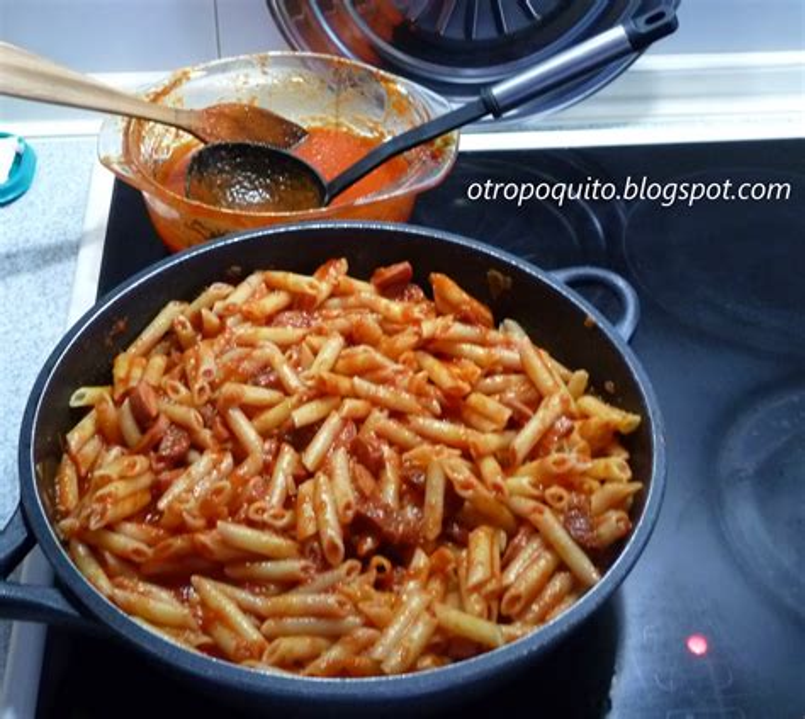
Between the pan handle at (x=613, y=286) and the glass mixing bowl, the object deeper in the scene is the glass mixing bowl.
By my estimate, the black ladle is 0.89 m from the camera.
The ladle handle at (x=523, y=87) has a depth from the camera of 0.87 m.
Measured end to end, the black ladle is approximately 0.29 m.
